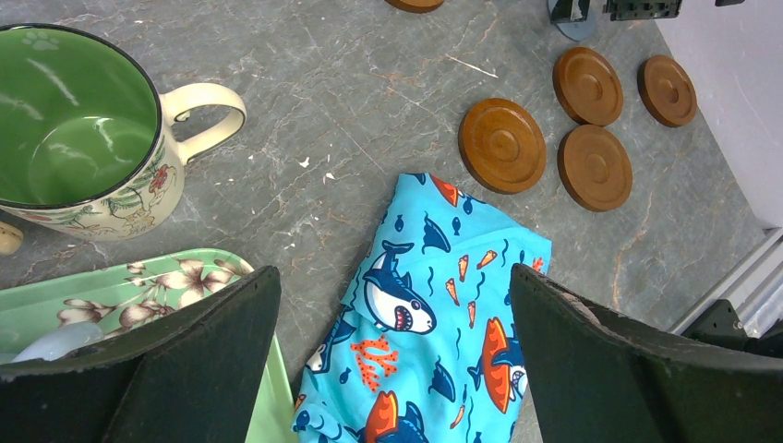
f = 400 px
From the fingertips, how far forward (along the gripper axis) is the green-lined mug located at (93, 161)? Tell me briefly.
14.3 cm forward.
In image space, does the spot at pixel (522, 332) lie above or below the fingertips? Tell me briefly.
The spot at pixel (522, 332) appears below the fingertips in the 2D image.
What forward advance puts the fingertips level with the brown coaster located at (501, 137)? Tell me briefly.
Approx. 27.1 cm.
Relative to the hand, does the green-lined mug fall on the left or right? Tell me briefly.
From what I can see, left.
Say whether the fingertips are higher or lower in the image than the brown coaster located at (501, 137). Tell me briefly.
The fingertips are lower in the image.
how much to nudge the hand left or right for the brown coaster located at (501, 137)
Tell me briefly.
Just about 11.9 cm right.
